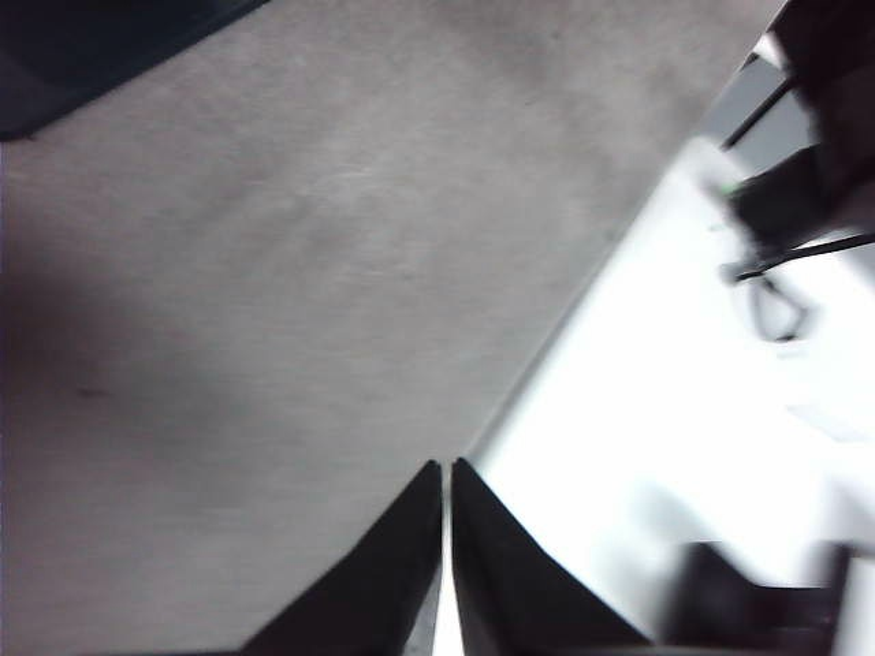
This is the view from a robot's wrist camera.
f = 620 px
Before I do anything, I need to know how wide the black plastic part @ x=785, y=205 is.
A gripper closing on the black plastic part @ x=785, y=205 needs an opening of about 0.059 meters.

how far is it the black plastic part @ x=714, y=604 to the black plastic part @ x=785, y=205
The black plastic part @ x=714, y=604 and the black plastic part @ x=785, y=205 are 0.266 meters apart.

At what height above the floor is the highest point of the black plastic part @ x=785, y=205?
The top of the black plastic part @ x=785, y=205 is 0.068 meters above the floor.

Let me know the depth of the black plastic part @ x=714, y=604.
The camera's distance to the black plastic part @ x=714, y=604 comes out to 0.332 meters.

